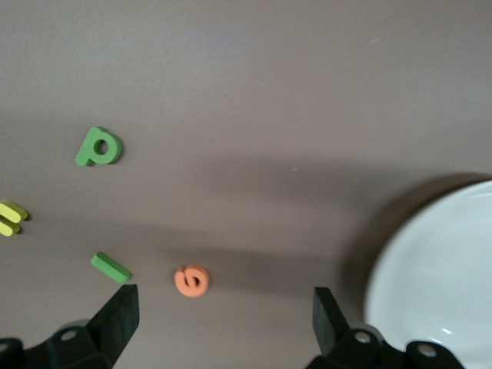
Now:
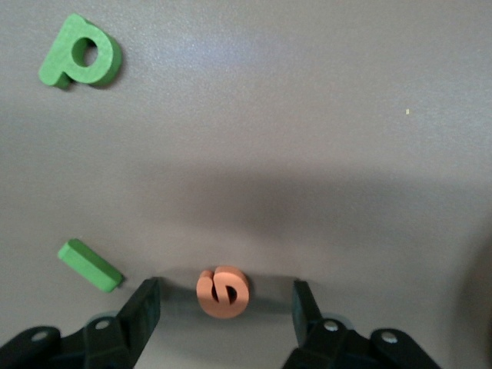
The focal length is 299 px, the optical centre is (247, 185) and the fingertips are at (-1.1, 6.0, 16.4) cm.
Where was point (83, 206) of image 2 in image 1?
[104, 232]
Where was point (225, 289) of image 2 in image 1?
[192, 278]
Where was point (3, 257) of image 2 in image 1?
[58, 265]
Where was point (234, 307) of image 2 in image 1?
[199, 289]
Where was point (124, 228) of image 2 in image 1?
[129, 244]
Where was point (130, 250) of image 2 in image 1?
[133, 257]
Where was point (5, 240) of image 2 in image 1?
[58, 254]
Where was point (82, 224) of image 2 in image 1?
[104, 243]
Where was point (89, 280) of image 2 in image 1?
[110, 276]
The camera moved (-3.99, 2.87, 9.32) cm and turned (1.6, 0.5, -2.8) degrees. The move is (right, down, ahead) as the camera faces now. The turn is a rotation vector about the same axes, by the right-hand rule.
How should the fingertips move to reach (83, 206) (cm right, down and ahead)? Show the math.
In image 1: (104, 232)
Lens distortion: small
Corrected for the turn = (104, 232) rotated by (-1.6, -0.5, 2.8) degrees = (98, 234)
Shift in y = 234 - 206 = 28 px
Pixels from centre = 234 - 185 = 49 px
Depth = (focal length * move down - pixels from centre * move ahead) / shift = (299 * 2.87 - 49 * 9.32) / 28 = (858.13 - 456.68) / 28 = 401.45 / 28 = 14.3 cm
Right of the camera ≈ -8.0 cm
Down from the camera ≈ 1.0 cm
From the fingertips = (right, down, depth) - fingertips = (-8.0, 1.0, 14.3) - (-1.1, 6.0, 16.4) = (-6.9, -5.0, -2.1) cm
Would closing now pinch that exact spot? no
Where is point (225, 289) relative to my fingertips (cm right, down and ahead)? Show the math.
In image 1: (192, 278)
Lens distortion: small
Corrected for the turn = (192, 278) rotated by (-1.6, -0.5, 2.8) degrees = (184, 285)
Shift in x = 184 - 225 = -41 px
Pixels from centre = 184 - 247 = -63 px
Depth = (focal length * move right - pixels from centre * move ahead) / shift = (299 * (-3.99) - (-63) * 9.32) / (-41) = (-1193.01 - (-587.16)) / (-41) = -605.85 / (-41) = 14.8 cm
Right of the camera = (x - centre x) * depth / focal length = (225 - 247) * 14.8 / 299 = -1.1 cm
Down from the camera = (y - centre y) * depth / focal length = (289 - 185) * 14.8 / 299 = 5.1 cm
From the fingertips = (right, down, depth) - fingertips = (-1.1, 5.1, 14.8) - (-1.1, 6.0, 16.4) = (0.0, -0.9, -1.6) cm
Would closing now pinch that exact spot? maybe
